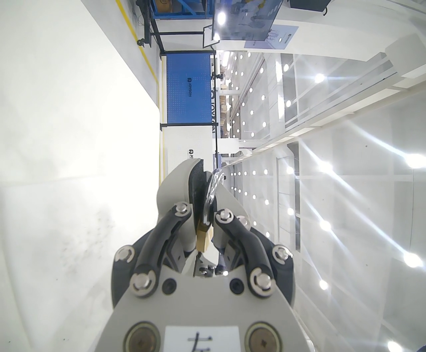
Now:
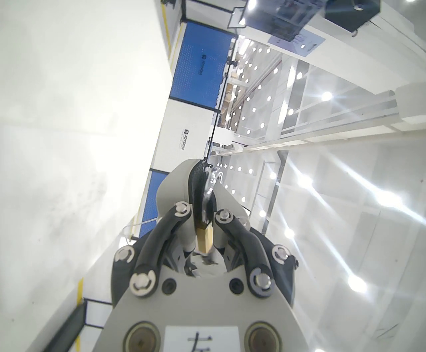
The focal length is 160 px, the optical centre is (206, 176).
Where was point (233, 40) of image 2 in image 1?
[211, 56]
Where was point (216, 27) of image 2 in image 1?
[194, 50]
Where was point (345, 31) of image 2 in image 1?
[315, 12]
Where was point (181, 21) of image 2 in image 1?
[160, 55]
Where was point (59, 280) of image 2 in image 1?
[85, 316]
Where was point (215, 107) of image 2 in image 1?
[212, 121]
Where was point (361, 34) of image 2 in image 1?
[331, 10]
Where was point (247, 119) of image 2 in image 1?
[248, 123]
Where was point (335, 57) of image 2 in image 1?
[314, 40]
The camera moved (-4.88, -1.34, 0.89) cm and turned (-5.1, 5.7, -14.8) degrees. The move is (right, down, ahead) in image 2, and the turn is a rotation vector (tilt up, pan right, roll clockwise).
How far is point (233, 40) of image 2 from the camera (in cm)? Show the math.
Match in image 1: (211, 56)
Lens distortion: too large to triangulate
Depth ≈ 302.4 cm
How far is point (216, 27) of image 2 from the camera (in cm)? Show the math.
Match in image 1: (194, 50)
Lens distortion: too large to triangulate
Depth ≈ 290.3 cm
